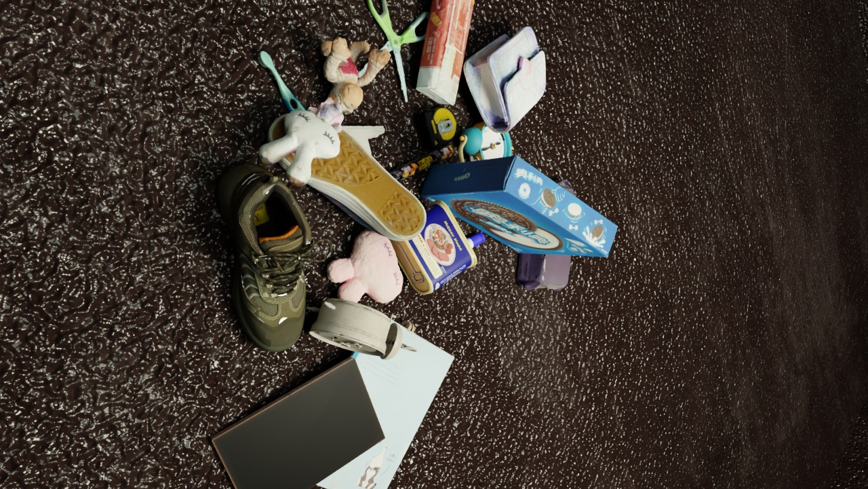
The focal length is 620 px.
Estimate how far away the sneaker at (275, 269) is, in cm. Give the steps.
Edge pixels: (253, 163), (282, 351)
Physical span parallel to the image plane ~ 22.7 cm
Apparent span = sqrt((282 - 253)**2 + (351 - 163)**2) = 190 px
Depth = focal length * physical span / apparent span = 620 * 22.7 / 190 = 74.1 cm
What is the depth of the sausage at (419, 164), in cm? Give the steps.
Edge pixels: (393, 177), (455, 148)
Physical span parallel to the image plane ~ 10.3 cm
Apparent span = sqrt((455 - 393)**2 + (177 - 148)**2) = 68 px
Depth = focal length * physical span / apparent span = 620 * 10.3 / 68 = 93.9 cm
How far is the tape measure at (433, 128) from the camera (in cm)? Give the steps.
Edge pixels: (431, 108), (445, 146)
Physical span parallel to the image plane ~ 6.1 cm
Apparent span = sqrt((445 - 431)**2 + (146 - 108)**2) = 40 px
Depth = focal length * physical span / apparent span = 620 * 6.1 / 40 = 94.5 cm
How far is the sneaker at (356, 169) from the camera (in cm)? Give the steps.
Edge pixels: (272, 122), (424, 226)
Physical span parallel to the image plane ~ 24.5 cm
Apparent span = sqrt((424 - 272)**2 + (226 - 122)**2) = 184 px
Depth = focal length * physical span / apparent span = 620 * 24.5 / 184 = 82.6 cm
